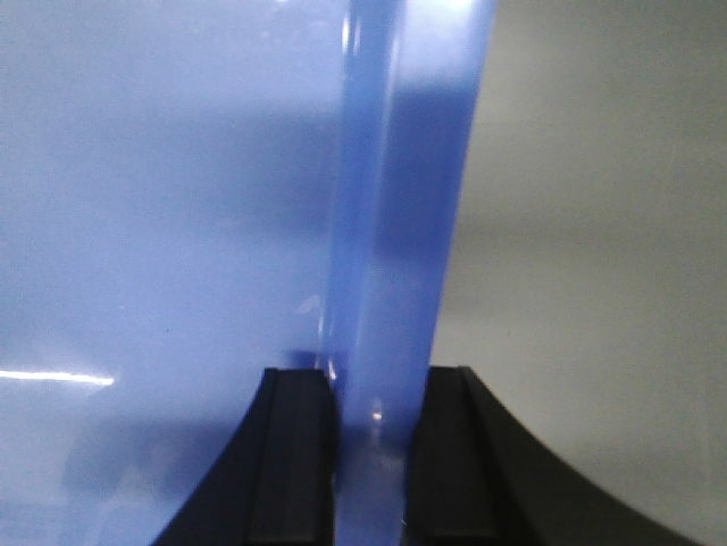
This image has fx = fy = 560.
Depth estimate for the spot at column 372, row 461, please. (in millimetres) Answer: 94 mm.
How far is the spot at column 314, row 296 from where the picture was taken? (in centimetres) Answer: 14.9 cm.
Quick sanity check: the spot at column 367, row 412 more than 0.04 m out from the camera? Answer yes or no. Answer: Yes.
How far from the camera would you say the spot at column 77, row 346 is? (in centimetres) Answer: 15.0 cm.
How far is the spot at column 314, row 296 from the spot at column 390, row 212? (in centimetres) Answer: 6.7 cm.
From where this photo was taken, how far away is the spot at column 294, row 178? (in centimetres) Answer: 14.0 cm.
